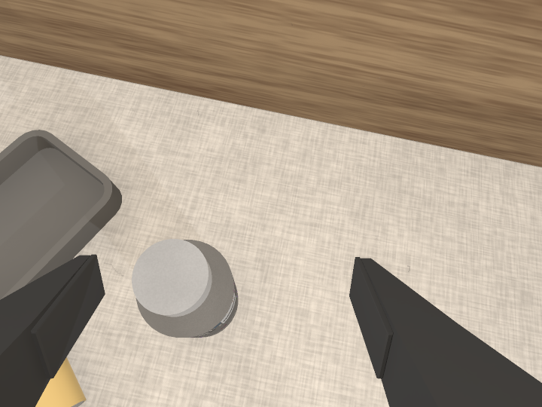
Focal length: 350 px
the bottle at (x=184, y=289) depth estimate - 5.4 in
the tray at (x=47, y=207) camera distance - 9.9 in
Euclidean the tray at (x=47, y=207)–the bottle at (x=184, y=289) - 6.8 in
